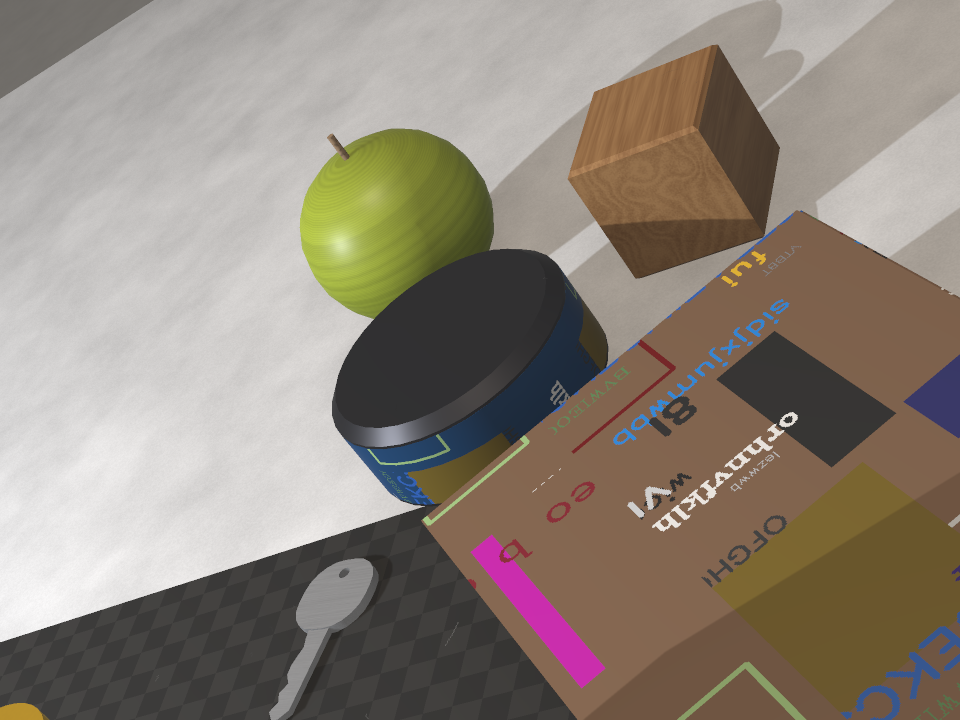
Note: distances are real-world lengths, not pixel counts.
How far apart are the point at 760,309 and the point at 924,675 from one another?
5.80 inches

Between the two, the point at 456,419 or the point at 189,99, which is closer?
the point at 456,419

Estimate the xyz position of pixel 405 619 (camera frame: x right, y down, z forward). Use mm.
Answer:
(-22, 75, 547)

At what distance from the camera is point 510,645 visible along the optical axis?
0.512 m

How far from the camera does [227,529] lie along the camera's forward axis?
0.643 metres

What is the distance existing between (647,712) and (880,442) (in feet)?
0.277

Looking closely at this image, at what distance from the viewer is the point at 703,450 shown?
18.77 inches

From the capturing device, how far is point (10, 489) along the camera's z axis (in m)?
0.761

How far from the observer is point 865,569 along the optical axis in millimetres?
414

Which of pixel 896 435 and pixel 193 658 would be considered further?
pixel 193 658

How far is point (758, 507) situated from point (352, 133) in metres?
0.424

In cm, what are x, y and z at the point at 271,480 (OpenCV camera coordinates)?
(-7.2, 4.1, 65.1)

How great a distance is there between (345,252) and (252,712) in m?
0.164

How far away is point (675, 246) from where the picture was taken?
0.600 meters

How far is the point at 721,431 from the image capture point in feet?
1.569

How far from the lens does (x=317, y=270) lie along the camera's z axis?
25.75 inches

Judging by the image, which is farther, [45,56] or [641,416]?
[45,56]
